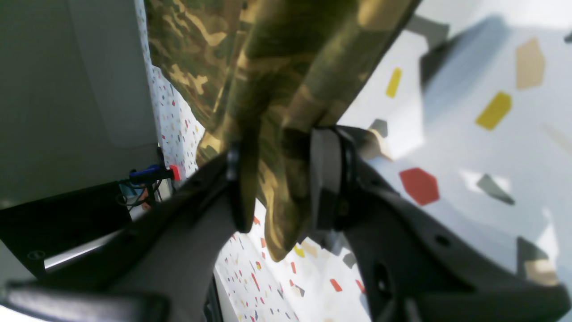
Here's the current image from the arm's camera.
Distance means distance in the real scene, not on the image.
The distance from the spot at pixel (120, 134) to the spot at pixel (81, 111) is 89 millimeters.
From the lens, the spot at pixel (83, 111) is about 495 millimeters away.
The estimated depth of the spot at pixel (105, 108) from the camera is 518 millimeters.
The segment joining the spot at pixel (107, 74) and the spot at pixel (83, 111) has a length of 92 millimeters.
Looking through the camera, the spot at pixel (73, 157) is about 524 millimeters away.
